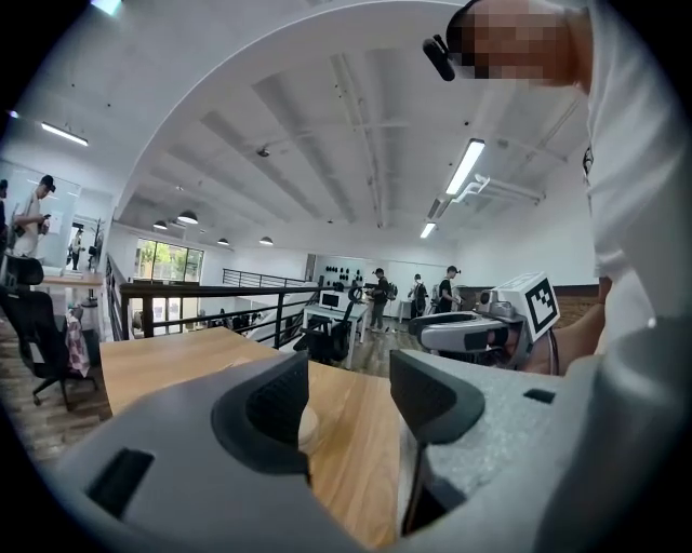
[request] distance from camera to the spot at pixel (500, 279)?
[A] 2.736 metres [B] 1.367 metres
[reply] [A] 2.736 metres
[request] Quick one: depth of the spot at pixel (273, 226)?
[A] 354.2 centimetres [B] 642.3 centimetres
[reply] [B] 642.3 centimetres
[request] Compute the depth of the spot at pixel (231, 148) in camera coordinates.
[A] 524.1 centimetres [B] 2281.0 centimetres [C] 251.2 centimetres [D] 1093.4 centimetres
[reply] [C] 251.2 centimetres
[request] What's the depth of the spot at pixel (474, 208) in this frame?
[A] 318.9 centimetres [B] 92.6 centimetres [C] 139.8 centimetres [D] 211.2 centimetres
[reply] [A] 318.9 centimetres
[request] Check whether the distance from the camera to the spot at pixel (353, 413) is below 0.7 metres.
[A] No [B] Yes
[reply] [B] Yes
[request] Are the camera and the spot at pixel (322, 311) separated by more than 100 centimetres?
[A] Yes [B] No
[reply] [A] Yes
